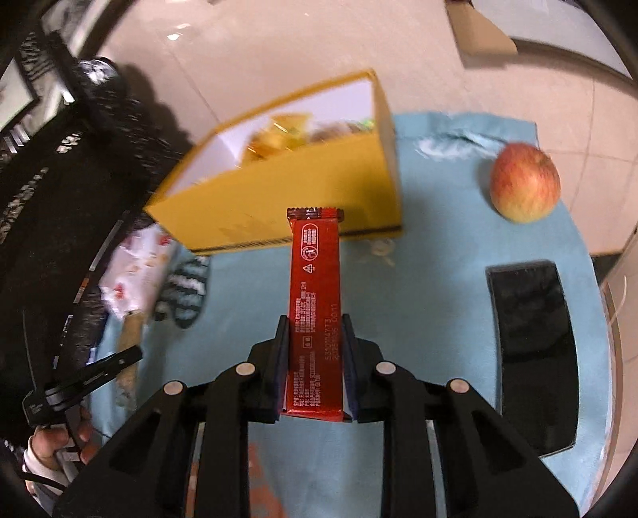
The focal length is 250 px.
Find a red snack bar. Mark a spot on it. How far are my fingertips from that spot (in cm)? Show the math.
Where the fingertips would meet: pixel (318, 328), depth ≈ 12.9 cm
Red snack bar: pixel (313, 389), depth ≈ 9.7 cm
Ahead = object depth - fingertip depth = 9.7 - 12.9 = -3.2 cm
Right of the fingertips ≈ -0.2 cm
Down from the fingertips ≈ 2.0 cm
Distance = sqrt(ahead^2 + right^2 + down^2) = sqrt((-3.2)^2 + (-0.2)^2 + 2.0^2) = 3.8 cm
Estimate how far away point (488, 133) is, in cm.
26.0
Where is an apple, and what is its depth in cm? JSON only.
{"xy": [519, 195], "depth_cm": 16.1}
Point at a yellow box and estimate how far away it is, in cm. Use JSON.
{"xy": [215, 205], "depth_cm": 27.4}
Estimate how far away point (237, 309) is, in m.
0.284
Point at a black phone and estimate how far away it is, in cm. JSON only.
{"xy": [523, 288], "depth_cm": 15.0}
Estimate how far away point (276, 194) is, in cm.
24.3
